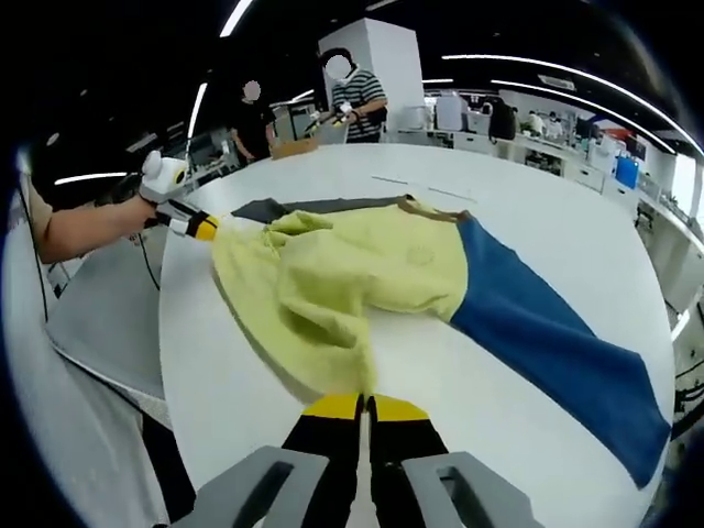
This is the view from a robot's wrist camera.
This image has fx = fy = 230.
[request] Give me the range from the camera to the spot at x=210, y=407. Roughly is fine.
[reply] 15 cm
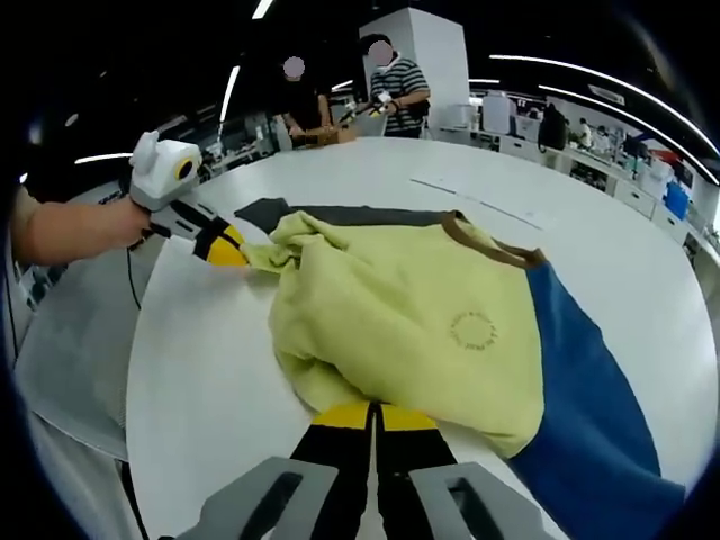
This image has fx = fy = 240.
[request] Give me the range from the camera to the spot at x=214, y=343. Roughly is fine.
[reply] 18 cm
